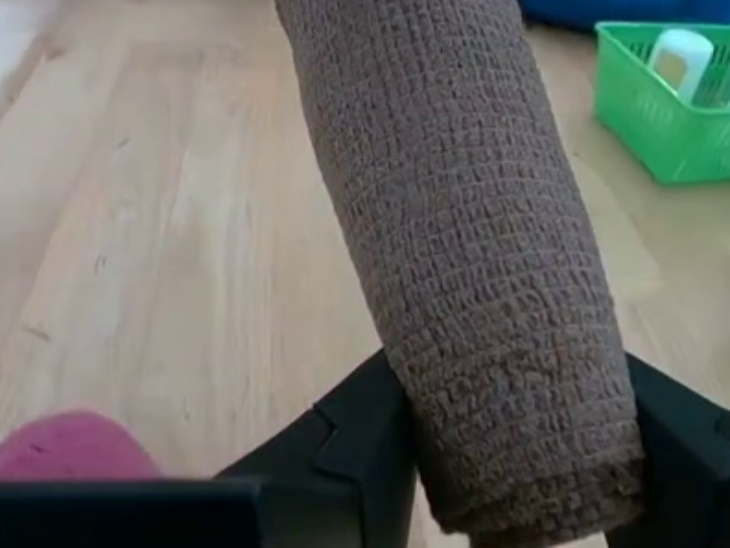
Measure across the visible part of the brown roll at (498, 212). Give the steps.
Real span ≈ 3.5 cm
Edges: (353, 260), (577, 186)
Span in pixels = √((577 − 353)² + (260 − 186)²) = 236 px
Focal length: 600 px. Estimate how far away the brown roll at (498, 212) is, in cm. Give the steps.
Depth = focal length × real span ÷ span in pixels = 600 × 3.5 ÷ 236 = 8.9 cm
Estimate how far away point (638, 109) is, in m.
0.354
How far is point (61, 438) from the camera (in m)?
0.153
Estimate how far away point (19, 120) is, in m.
0.314
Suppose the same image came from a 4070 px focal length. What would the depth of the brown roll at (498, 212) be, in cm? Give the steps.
Depth = focal length × real span ÷ span in pixels = 4070 × 3.5 ÷ 236 = 60.4 cm
